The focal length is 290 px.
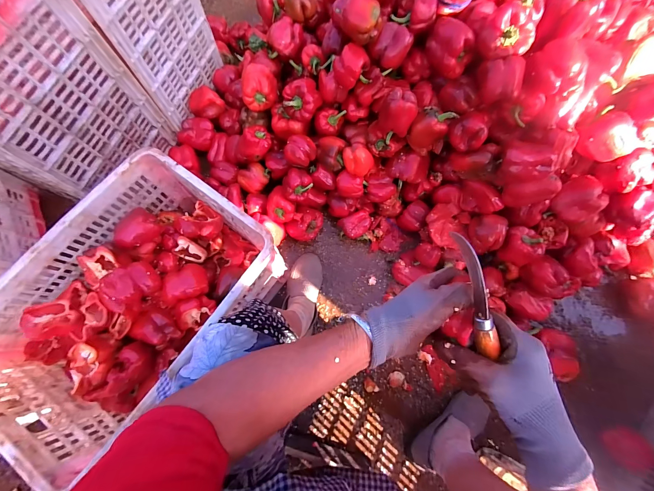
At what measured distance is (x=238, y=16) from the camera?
1108mm

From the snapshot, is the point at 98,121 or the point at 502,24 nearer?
the point at 502,24

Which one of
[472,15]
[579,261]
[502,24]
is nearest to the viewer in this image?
[502,24]

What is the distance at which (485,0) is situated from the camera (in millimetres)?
597

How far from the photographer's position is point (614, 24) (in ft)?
2.041

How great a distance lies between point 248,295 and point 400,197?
50.0 cm

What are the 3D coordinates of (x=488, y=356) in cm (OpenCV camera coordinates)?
(16.0, 11.0, 28.5)

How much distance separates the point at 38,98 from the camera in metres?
0.519

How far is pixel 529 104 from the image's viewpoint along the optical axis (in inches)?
24.02

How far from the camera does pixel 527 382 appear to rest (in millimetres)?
258

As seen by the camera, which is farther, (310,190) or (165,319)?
(310,190)

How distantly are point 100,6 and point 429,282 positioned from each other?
772 mm

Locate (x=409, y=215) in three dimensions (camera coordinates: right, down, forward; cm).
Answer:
(22.8, -8.4, 79.6)

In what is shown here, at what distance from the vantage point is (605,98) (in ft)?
2.071

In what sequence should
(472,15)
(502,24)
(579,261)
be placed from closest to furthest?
(502,24) < (472,15) < (579,261)

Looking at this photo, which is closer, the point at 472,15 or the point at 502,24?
the point at 502,24

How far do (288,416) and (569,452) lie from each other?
9.49 inches

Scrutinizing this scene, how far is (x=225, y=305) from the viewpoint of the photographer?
49.5 cm

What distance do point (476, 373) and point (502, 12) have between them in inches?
25.39

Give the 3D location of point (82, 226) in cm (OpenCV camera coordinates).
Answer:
(-48.8, -3.7, 57.5)

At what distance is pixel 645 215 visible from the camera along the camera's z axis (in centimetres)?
64.7

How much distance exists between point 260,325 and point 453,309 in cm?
21.5

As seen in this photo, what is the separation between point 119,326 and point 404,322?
2.028 ft
